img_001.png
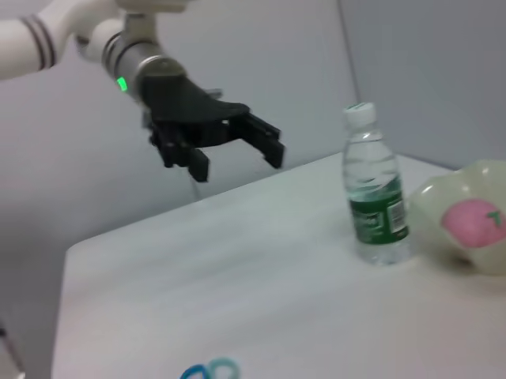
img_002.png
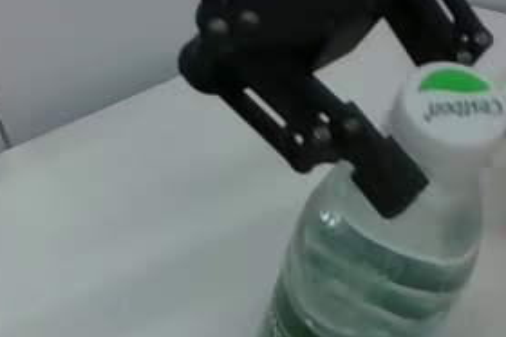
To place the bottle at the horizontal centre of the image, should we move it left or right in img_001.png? left
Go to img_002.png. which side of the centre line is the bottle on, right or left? right
